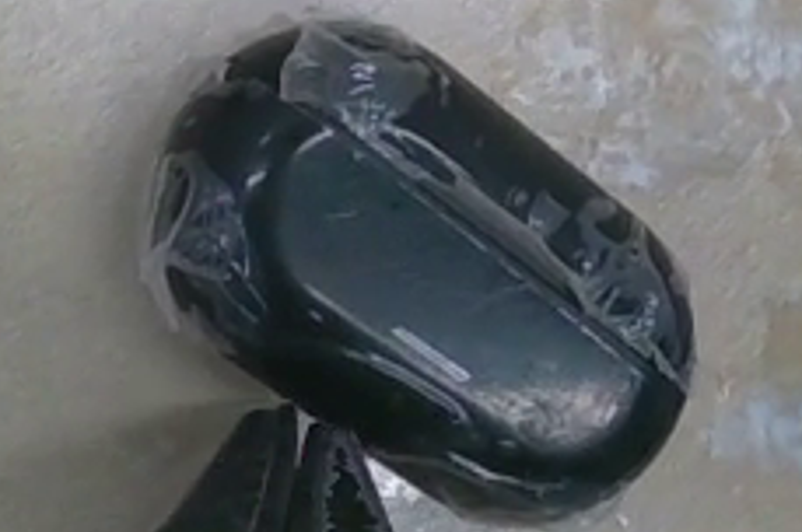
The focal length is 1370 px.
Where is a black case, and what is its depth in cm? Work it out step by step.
Pixel: (422, 281)
Edge pixels: (186, 108), (668, 439)
Size in the image = √((668 − 186)² + (439 − 108)²) = 585 px
Real size ≈ 6.4 cm
Distance from the camera = focal length × real size / size in the image = 1370 × 6.4 / 585 = 15.0 cm
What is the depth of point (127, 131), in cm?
15.3
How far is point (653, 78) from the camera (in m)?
0.173
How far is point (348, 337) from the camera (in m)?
0.138
